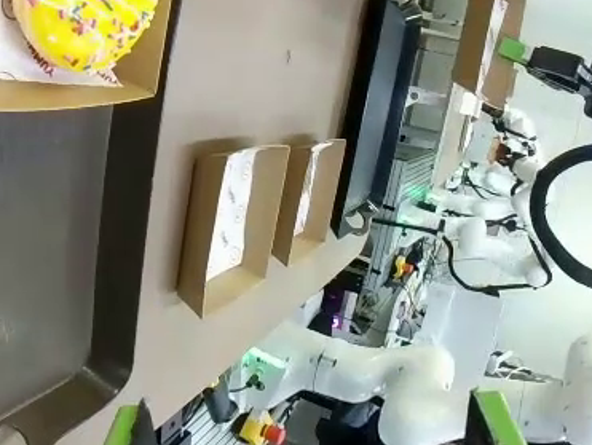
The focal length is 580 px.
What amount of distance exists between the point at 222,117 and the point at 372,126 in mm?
493

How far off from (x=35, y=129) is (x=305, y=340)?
34.14 inches

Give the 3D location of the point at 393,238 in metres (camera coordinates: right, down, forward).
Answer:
(0.438, 0.072, 2.577)

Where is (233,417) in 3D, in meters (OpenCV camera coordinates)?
(-0.124, 0.382, 1.088)

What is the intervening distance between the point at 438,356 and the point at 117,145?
34.49 inches

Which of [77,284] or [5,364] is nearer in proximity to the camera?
[5,364]

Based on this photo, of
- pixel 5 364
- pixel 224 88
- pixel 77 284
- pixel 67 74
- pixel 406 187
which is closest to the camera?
pixel 67 74

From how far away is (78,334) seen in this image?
367 millimetres

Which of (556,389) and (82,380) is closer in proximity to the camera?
(82,380)

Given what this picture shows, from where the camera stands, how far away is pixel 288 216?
0.64 m

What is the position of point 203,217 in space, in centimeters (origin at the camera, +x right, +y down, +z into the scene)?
(-7.5, -0.4, 46.2)

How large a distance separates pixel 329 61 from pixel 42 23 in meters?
0.49

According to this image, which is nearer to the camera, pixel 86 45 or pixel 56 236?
pixel 86 45

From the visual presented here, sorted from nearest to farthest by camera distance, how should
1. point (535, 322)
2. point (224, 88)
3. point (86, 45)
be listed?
1. point (86, 45)
2. point (224, 88)
3. point (535, 322)

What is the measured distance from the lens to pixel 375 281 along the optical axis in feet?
8.88

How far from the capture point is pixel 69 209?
329 millimetres

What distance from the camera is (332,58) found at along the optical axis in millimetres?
694

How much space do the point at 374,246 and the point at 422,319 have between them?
48.3 cm

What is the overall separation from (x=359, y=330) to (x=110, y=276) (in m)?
2.68

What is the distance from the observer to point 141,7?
280 millimetres

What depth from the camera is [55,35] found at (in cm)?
23.7

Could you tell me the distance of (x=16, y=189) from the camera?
284 millimetres

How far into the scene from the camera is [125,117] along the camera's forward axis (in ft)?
1.13
